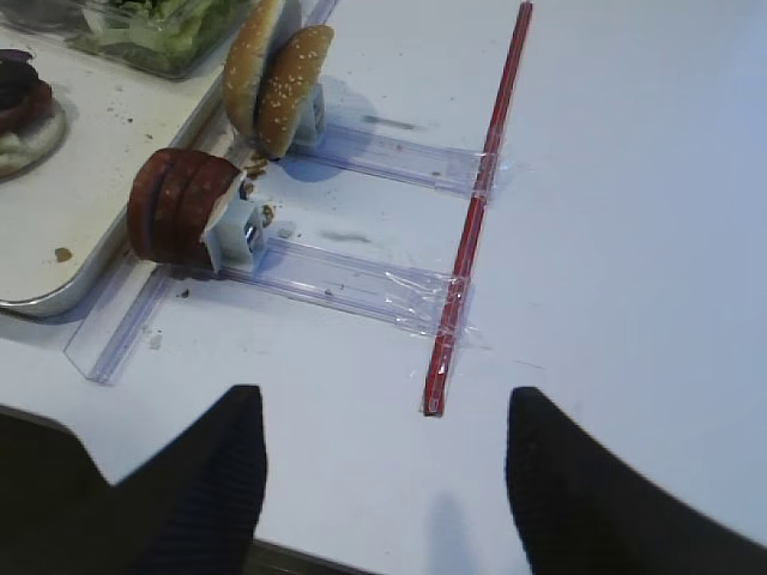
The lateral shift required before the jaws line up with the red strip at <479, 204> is 6 cm right.
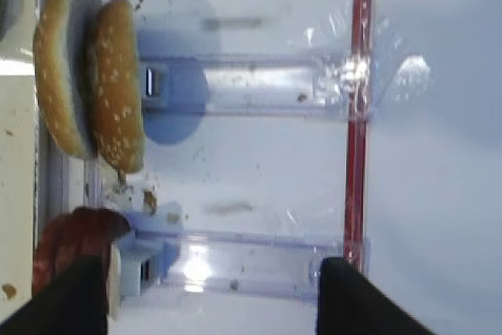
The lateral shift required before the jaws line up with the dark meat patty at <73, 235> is 8 cm left.
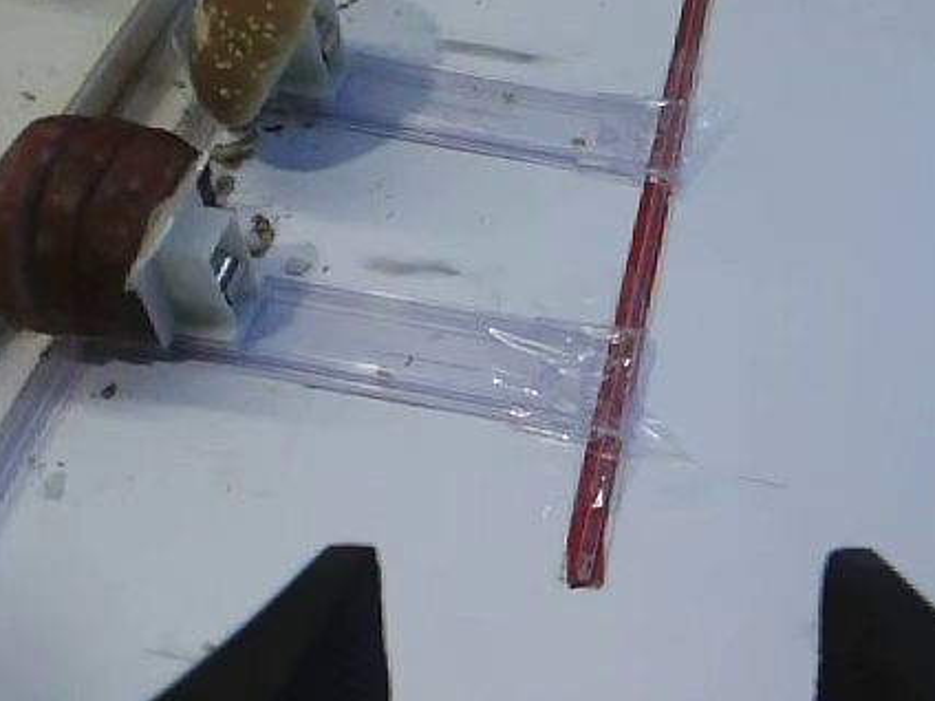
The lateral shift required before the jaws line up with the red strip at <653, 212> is 2 cm right.
